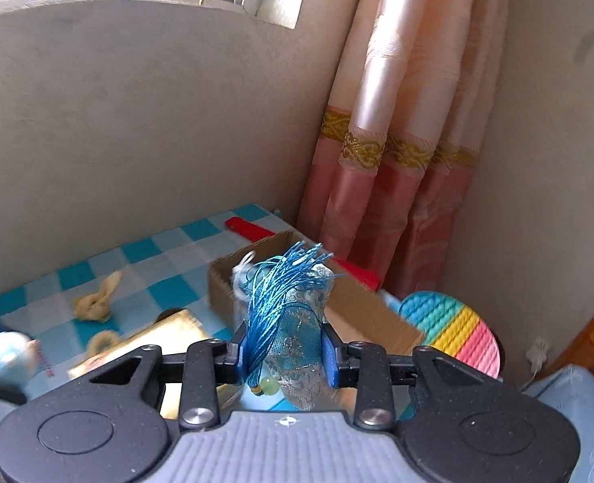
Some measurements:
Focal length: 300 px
the spot at x=49, y=198/the blue tasselled pouch at x=298, y=338 closer to camera = blue tasselled pouch at x=298, y=338
range to the spot at x=378, y=230 (mm) = 623
camera range to the spot at x=306, y=396 (mm) = 117
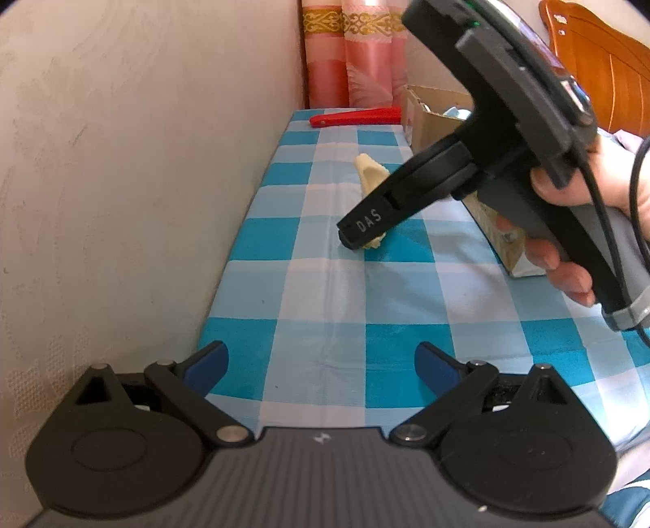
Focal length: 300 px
the spot at x=491, y=319/the spot at x=349, y=185 closer to camera = spot at x=491, y=319
range to the spot at x=254, y=106 (mm) = 283
camera range to the spot at x=212, y=94 (mm) = 185
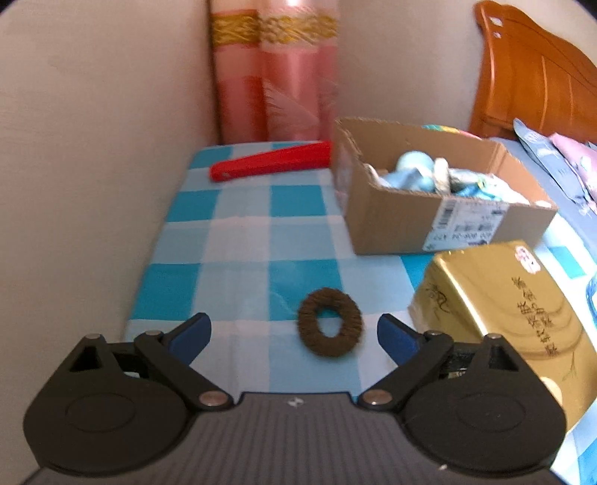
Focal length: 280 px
the spot at x=294, y=404/the checked tablecloth at x=239, y=239 closer to camera = spot at x=294, y=404
range to the spot at x=315, y=230 (mm) = 250
camera range to the spot at x=225, y=370 (mm) = 157
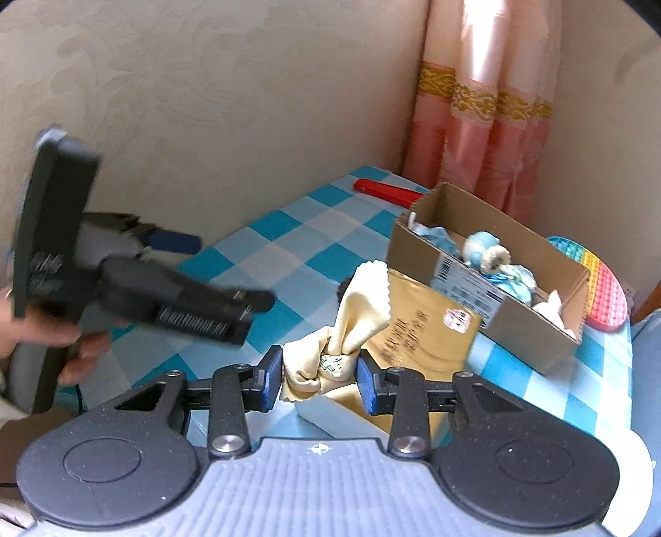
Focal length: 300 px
the knotted yellow cloth at x=342, y=330/the gold tissue pack at x=421, y=330 closer to camera = knotted yellow cloth
range to the spot at x=330, y=86 (mm) = 370
camera range to the open cardboard box at x=520, y=313 (mm) = 239
